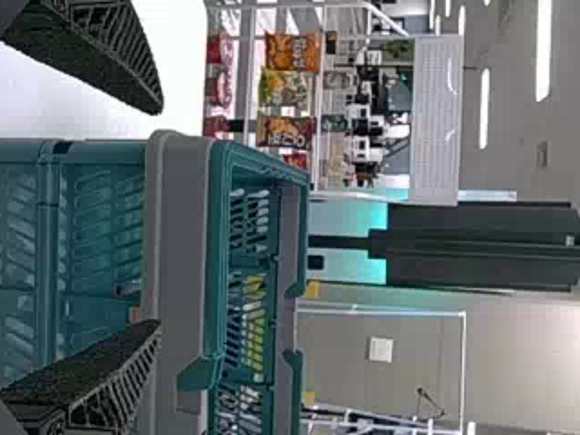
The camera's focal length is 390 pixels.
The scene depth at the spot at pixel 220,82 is 161 cm.
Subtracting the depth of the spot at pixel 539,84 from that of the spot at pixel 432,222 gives -231 cm.
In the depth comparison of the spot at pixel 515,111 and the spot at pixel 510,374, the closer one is the spot at pixel 510,374.
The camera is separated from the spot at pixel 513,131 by 439 cm.
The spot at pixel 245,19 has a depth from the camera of 323 cm.
